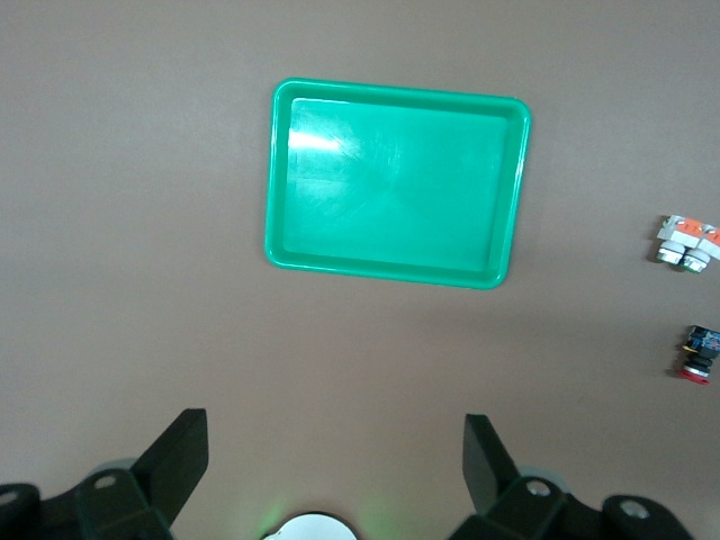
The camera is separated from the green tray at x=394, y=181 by 61 centimeters.
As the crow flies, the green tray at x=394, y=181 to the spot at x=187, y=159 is 29 centimeters.
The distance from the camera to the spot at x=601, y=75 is 57 centimeters.
